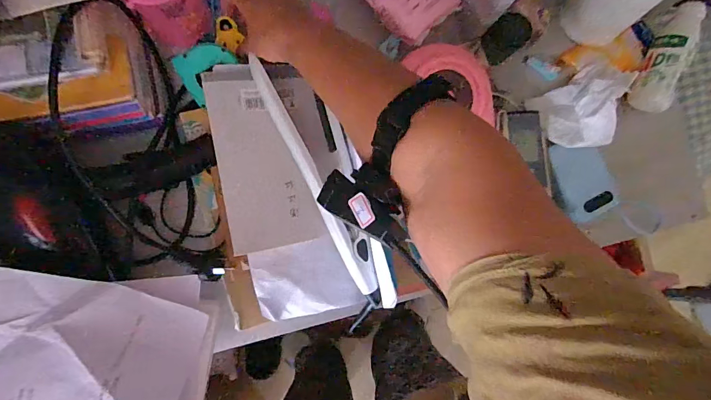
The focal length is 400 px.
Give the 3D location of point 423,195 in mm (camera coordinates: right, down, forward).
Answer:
(44, -3, 256)

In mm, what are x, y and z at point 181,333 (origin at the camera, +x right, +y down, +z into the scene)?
(-155, 119, 357)

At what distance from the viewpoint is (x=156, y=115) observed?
0.436 meters

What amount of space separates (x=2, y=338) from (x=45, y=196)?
0.407ft

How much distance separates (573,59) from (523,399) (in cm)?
52.9

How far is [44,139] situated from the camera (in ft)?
1.205

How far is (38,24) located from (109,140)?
0.112 m

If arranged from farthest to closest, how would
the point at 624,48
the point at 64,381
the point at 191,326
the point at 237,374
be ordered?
1. the point at 237,374
2. the point at 624,48
3. the point at 191,326
4. the point at 64,381

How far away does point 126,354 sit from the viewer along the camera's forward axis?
0.332 metres

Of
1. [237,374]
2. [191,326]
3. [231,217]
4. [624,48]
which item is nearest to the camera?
[191,326]

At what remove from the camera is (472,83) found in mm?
444

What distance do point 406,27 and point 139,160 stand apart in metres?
0.340

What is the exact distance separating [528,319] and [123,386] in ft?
0.993

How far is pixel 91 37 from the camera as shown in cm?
36.2

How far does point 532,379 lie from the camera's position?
160 mm

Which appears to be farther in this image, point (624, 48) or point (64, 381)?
point (624, 48)

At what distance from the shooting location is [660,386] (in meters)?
0.128

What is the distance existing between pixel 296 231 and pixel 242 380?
676 millimetres

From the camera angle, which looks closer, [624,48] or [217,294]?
[217,294]

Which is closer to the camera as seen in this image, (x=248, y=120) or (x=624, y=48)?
(x=248, y=120)

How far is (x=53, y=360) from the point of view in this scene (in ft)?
1.038

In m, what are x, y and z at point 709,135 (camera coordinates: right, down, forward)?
(0.747, -0.136, 0.820)

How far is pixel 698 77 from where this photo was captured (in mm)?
802
